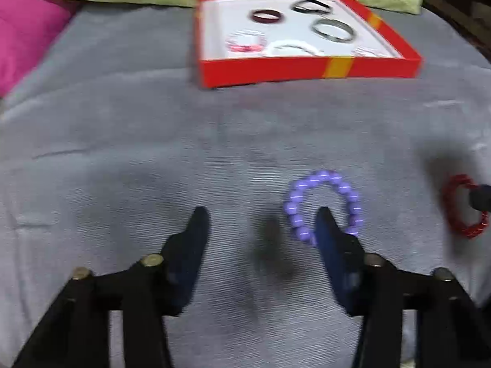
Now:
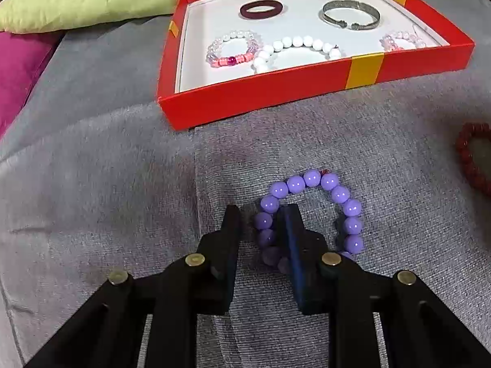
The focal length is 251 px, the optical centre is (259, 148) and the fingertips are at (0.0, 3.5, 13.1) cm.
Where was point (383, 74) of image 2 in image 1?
[352, 72]
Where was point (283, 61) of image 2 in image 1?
[284, 53]
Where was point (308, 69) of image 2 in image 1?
[301, 59]
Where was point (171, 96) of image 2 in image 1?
[208, 60]
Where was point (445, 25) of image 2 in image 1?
[403, 46]
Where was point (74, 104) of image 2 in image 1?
[101, 63]
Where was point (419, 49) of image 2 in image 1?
[378, 58]
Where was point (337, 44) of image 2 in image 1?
[321, 49]
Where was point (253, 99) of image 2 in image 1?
[264, 74]
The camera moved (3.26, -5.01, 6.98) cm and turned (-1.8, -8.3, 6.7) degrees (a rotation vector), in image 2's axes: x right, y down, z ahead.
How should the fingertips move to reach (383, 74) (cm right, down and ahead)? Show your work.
Same point in image 1: (352, 72)
Lens distortion: too large to triangulate
Depth ≈ 16.0 cm
Right of the camera ≈ 9.0 cm
Down from the camera ≈ -5.4 cm
Offset = (right, down, depth) - fingertips = (9.0, -5.4, 16.0) - (0.0, 3.5, 13.1) = (9.0, -8.9, 2.9) cm
If I closed now, would that point be between the fingertips? no
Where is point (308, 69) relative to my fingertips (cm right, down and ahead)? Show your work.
Same point in image 1: (301, 59)
Lens distortion: too large to triangulate
Depth ≈ 14.5 cm
Right of the camera ≈ 3.0 cm
Down from the camera ≈ -4.8 cm
Offset = (right, down, depth) - fingertips = (3.0, -4.8, 14.5) - (0.0, 3.5, 13.1) = (3.0, -8.3, 1.4) cm
If I closed now, would that point be between the fingertips? no
